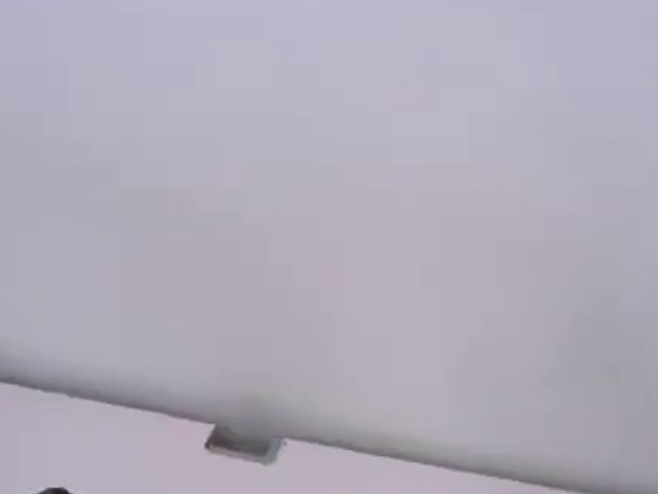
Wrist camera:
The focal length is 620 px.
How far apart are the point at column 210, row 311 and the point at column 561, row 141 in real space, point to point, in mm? 314 mm
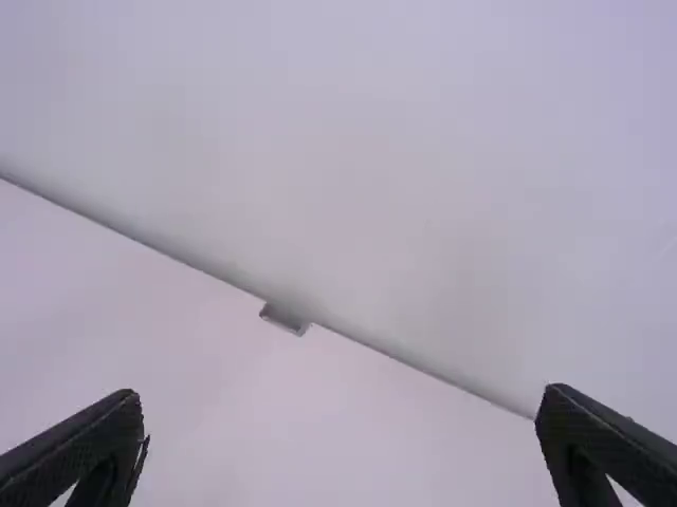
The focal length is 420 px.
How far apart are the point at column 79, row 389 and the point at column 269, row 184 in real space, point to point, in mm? 295 mm
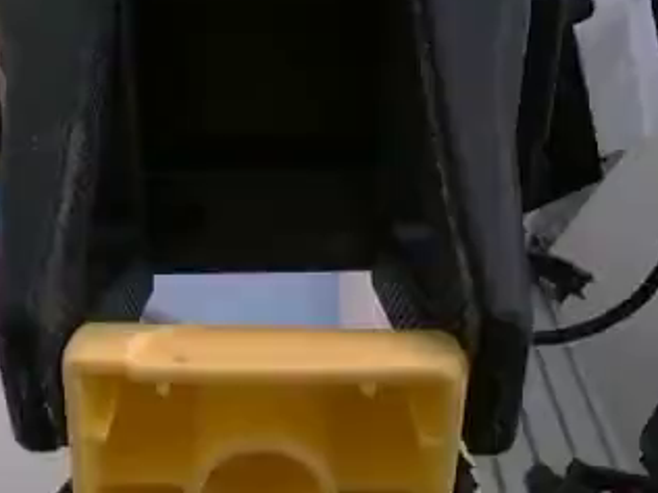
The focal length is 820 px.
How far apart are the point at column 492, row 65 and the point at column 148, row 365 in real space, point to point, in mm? 46 mm
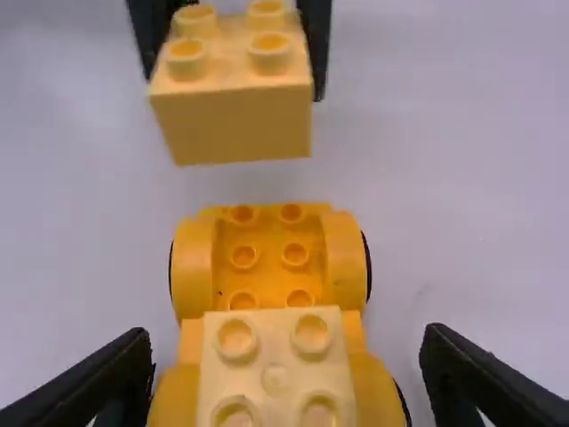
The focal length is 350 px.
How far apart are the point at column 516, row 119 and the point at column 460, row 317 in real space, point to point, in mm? 136 mm
